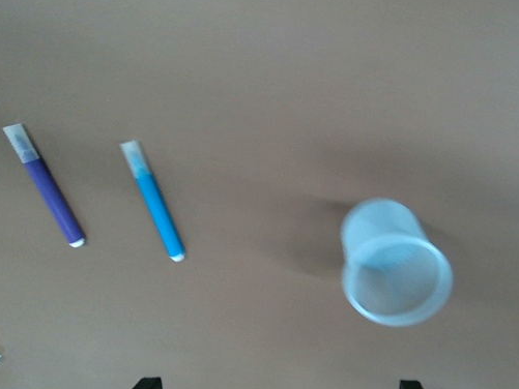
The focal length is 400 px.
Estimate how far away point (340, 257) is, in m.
0.450
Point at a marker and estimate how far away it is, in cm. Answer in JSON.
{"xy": [16, 132], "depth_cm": 38.5}
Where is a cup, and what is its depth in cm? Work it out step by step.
Location: (396, 275)
Edge pixels: (348, 213), (426, 318)
Span in the image = sqrt((426 - 348)**2 + (318 - 213)**2) = 131 px
Actual span ~ 13.4 cm
Depth = focal length * actual span / span in the image = 400 * 13.4 / 131 = 40.9 cm
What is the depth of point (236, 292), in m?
0.473
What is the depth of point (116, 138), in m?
0.393
